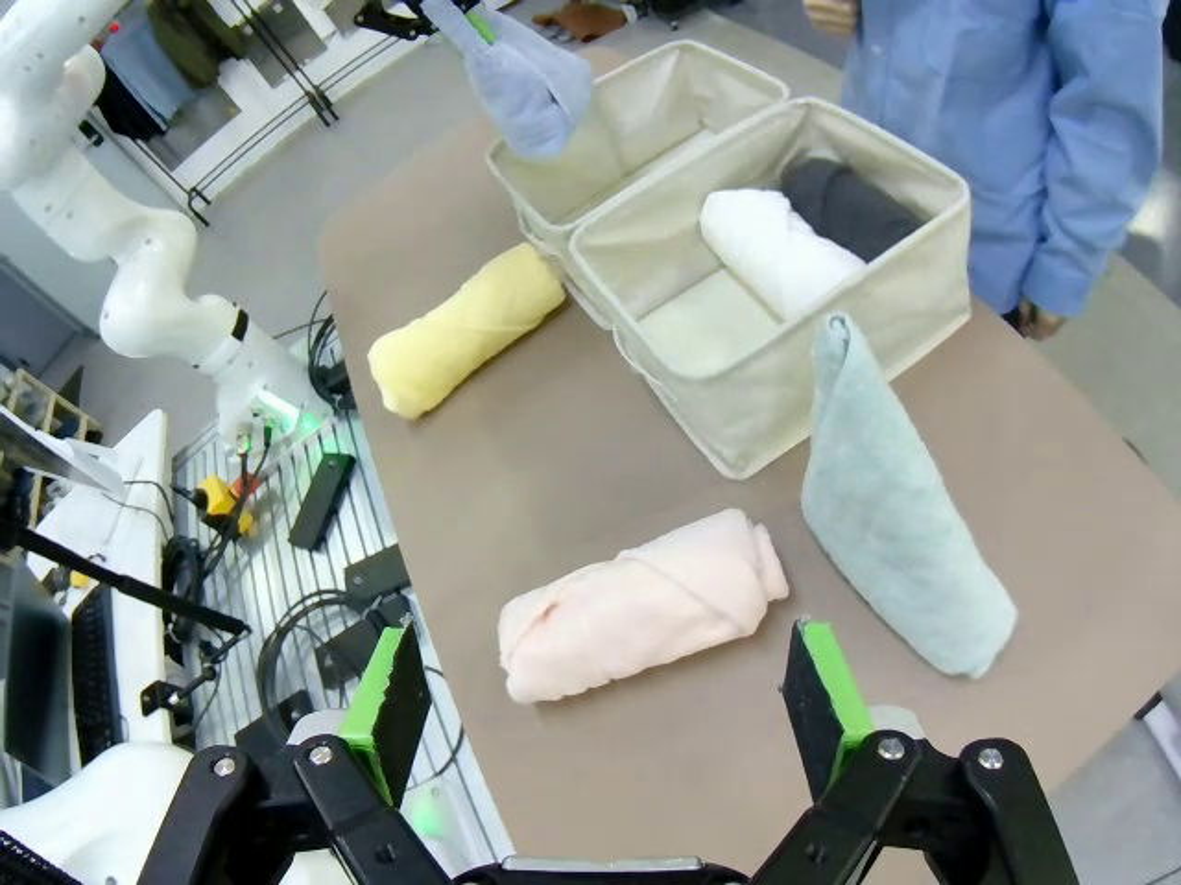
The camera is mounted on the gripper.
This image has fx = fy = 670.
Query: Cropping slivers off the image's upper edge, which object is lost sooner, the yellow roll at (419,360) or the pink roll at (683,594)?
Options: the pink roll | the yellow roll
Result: the yellow roll
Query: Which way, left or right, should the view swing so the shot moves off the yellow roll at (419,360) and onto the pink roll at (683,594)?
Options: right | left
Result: right
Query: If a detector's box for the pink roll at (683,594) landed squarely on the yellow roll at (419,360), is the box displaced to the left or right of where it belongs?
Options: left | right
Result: left
